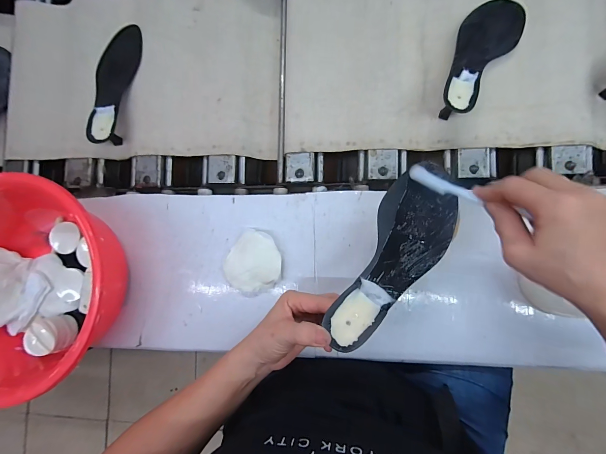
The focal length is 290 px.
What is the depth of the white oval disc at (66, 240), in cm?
45.4
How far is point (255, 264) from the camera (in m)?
0.41
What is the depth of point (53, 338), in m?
0.40
